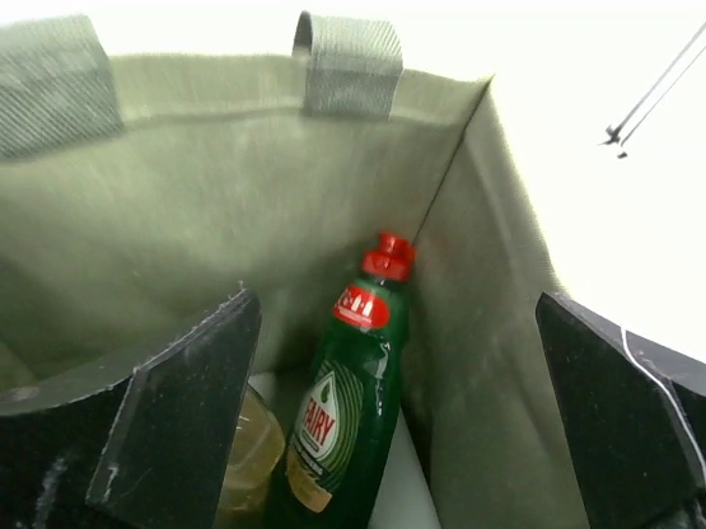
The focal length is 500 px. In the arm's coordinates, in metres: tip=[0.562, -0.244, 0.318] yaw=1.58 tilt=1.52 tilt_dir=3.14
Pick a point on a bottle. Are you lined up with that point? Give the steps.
Bottle: at (326, 480)
Where the gripper would land if lowered vertically: (319, 462)
Error right in the picture ≈ 0.005 m
Error up in the picture ≈ -0.009 m
Picture right, in the arm's axes = (cos(yaw), sin(yaw)) = (cos(1.58), sin(1.58)) = (-0.009, 1.000)
Picture up, in the arm's axes = (-sin(yaw), cos(yaw)) = (-1.000, -0.009)
Move = error right · picture right + error up · picture up = 0.005 · (-0.009, 1.000) + (-0.009) · (-1.000, -0.009) = (0.009, 0.005) m
New position = tip + move = (0.562, -0.244) + (0.009, 0.005) = (0.571, -0.239) m
Distance to move = √(0.009² + 0.005²) = 0.010 m
Lined up (within 0.02 m)? 0.010 < 0.02, so yes
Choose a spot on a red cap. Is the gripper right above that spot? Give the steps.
Red cap: at (391, 258)
Where the gripper would land if lowered vertically: (319, 462)
Error right in the picture ≈ 0.022 m
Error up in the picture ≈ 0.102 m
Picture right, in the arm's axes = (cos(yaw), sin(yaw)) = (cos(1.58), sin(1.58)) = (-0.009, 1.000)
Picture up, in the arm's axes = (-sin(yaw), cos(yaw)) = (-1.000, -0.009)
Move = error right · picture right + error up · picture up = 0.022 · (-0.009, 1.000) + 0.102 · (-1.000, -0.009) = (-0.102, 0.021) m
New position = tip + move = (0.562, -0.244) + (-0.102, 0.021) = (0.460, -0.223) m
Distance to move = √((-0.102)² + 0.021²) = 0.104 m
Lined up (within 0.02 m)? 0.104 ≥ 0.02, so no
